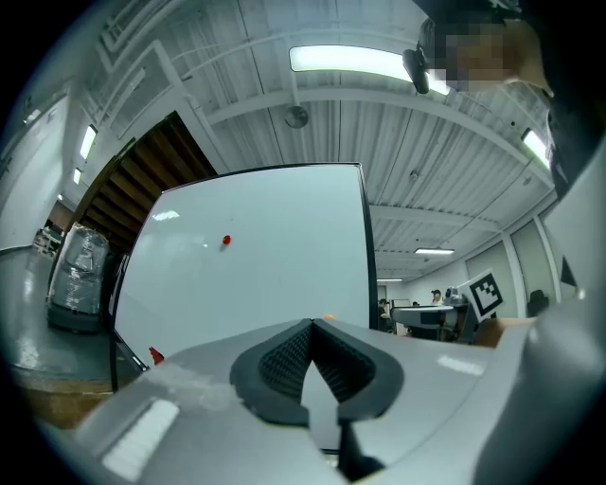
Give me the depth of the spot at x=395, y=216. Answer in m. 2.200 m.
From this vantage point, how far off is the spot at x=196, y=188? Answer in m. 0.593 m.
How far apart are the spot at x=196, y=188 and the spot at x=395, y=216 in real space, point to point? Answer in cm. 265.2 cm.
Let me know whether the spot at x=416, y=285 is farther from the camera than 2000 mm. Yes.
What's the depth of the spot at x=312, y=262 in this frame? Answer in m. 0.383 m.
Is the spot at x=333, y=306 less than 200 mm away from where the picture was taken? No.
